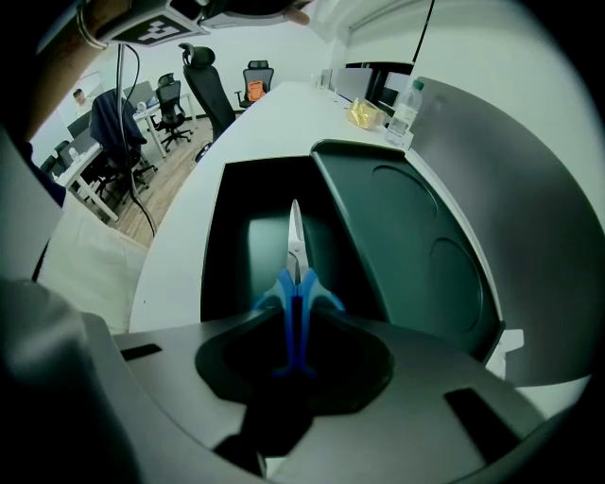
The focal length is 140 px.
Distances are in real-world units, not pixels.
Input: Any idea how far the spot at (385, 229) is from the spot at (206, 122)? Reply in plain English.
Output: Close to 138.8 inches.
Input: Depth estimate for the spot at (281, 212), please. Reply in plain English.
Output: 7.3 inches or so.
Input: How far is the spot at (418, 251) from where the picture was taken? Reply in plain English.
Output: Estimated at 3.6 inches.
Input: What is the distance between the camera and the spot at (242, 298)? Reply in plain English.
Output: Roughly 5.2 inches from the viewpoint.
